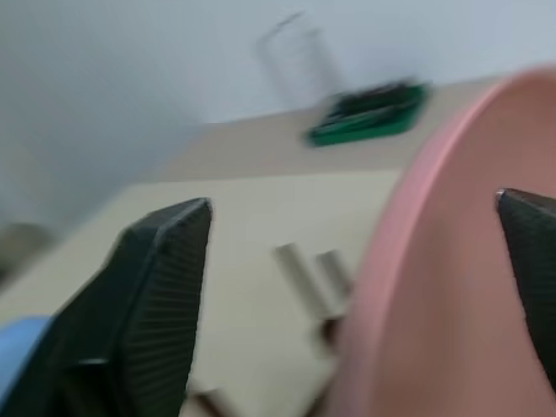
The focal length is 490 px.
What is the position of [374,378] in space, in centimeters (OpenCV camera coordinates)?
(1.9, 3.3, 9.6)

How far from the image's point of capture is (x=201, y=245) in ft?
0.311

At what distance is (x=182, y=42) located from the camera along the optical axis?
84.7 cm

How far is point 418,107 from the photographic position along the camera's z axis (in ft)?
2.054

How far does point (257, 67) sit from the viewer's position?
31.32 inches

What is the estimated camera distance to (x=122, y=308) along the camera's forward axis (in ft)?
0.210

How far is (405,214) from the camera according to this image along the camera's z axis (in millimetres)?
106

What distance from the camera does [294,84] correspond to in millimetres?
777

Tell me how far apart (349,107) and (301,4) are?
16.6 cm

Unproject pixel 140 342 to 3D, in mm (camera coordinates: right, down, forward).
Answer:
(-18, 17, 65)

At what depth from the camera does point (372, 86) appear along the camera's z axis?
702 mm

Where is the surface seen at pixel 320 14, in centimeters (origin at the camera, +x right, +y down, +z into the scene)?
(6.1, -27.8, 68.1)

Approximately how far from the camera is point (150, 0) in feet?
2.728

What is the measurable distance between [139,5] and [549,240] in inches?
35.34

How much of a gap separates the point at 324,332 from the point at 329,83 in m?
0.493

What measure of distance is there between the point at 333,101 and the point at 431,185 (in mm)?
668

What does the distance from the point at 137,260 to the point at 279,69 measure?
0.742 metres
